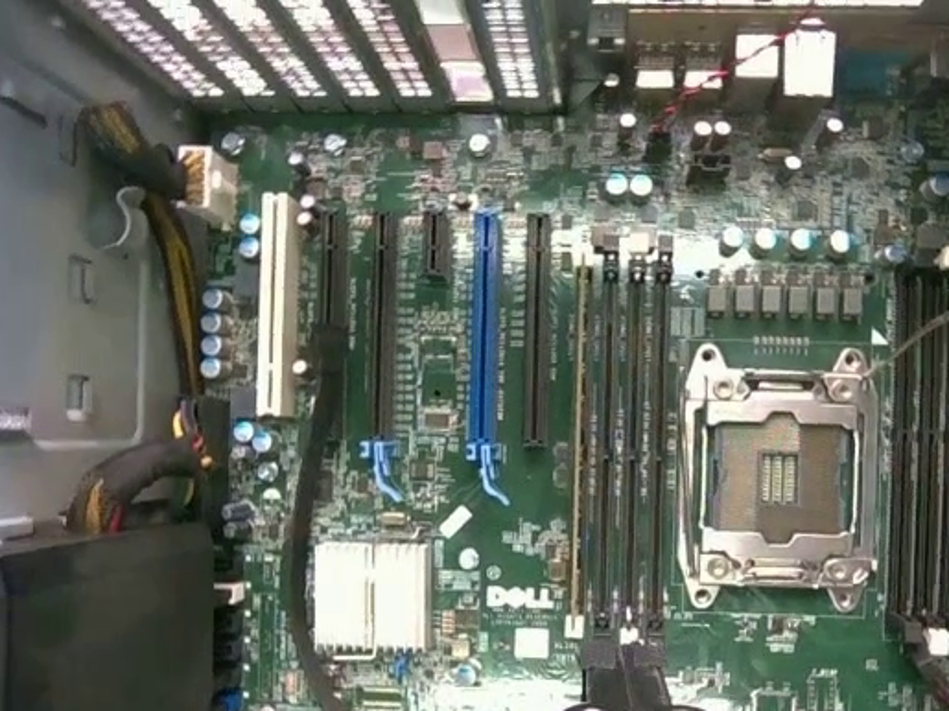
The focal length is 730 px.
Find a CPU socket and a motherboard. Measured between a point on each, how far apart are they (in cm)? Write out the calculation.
CPU socket: at (776, 492), depth ≈ 28.5 cm
Motherboard: at (642, 413), depth ≈ 28.7 cm
Offset in the image plane ≈ 6.1 cm
Depth offset = 28.7 - 28.5 = 0.2 cm
Distance = sqrt(offset in the image plane^2 + depth offset^2) = sqrt(6.1^2 + 0.2^2) = 6.1 cm
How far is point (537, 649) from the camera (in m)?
0.290
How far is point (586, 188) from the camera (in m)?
0.289
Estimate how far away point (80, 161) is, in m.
0.233
